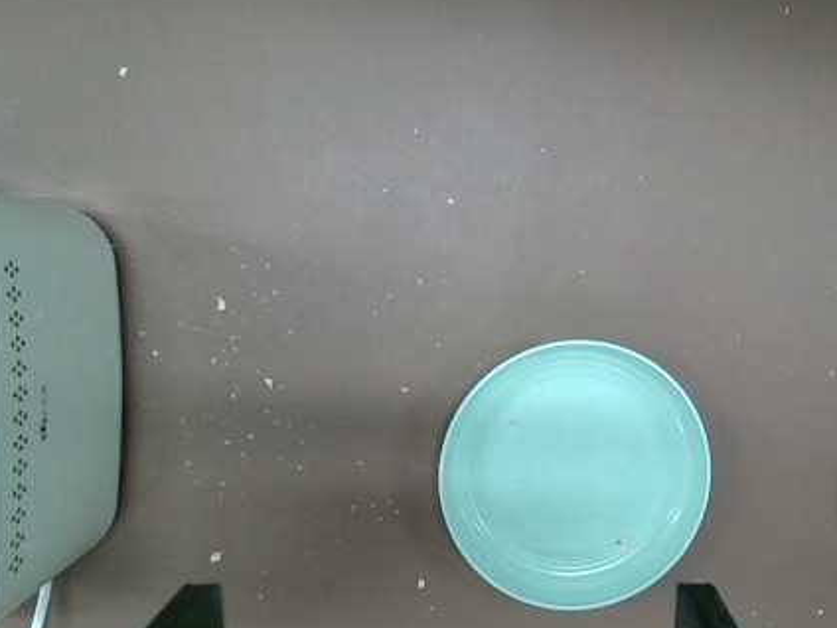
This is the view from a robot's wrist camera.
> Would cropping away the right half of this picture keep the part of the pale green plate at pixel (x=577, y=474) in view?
no
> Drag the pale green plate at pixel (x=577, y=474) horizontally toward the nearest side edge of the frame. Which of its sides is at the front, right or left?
right
